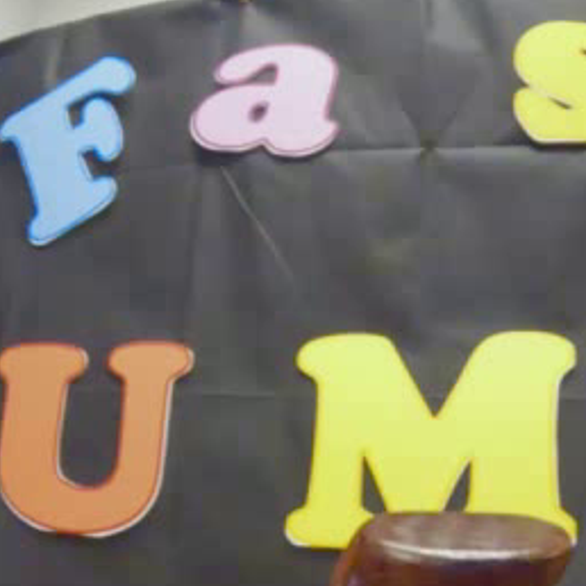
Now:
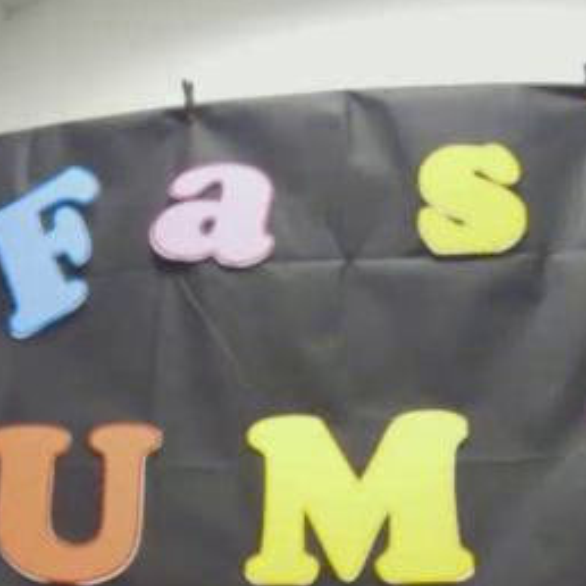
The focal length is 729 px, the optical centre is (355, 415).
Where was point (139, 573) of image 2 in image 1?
[159, 524]
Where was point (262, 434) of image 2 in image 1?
[315, 356]
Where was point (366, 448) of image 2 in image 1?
[445, 377]
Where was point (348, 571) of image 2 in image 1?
[415, 532]
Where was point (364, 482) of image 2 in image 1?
[441, 420]
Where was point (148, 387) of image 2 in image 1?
[182, 298]
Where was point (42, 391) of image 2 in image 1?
[59, 305]
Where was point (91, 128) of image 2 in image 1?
[131, 18]
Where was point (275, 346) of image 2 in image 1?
[336, 250]
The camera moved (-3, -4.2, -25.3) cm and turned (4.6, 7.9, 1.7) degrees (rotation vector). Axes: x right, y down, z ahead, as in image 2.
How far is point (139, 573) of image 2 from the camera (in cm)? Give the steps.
Match in image 1: (159, 524)
Lens distortion: too large to triangulate
Depth by eye ≈ 111.0 cm
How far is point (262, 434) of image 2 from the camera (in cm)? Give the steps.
Match in image 1: (315, 356)
Lens distortion: too large to triangulate
Depth by eye ≈ 118.6 cm
